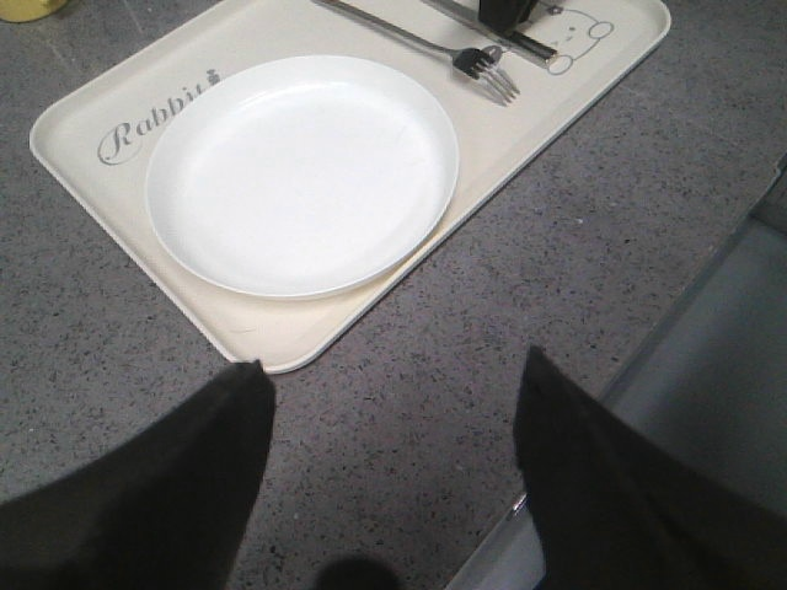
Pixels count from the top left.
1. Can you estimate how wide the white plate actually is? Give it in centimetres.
18.2 centimetres
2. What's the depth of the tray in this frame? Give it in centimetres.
40.5 centimetres
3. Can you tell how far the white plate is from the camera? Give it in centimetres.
37.2 centimetres
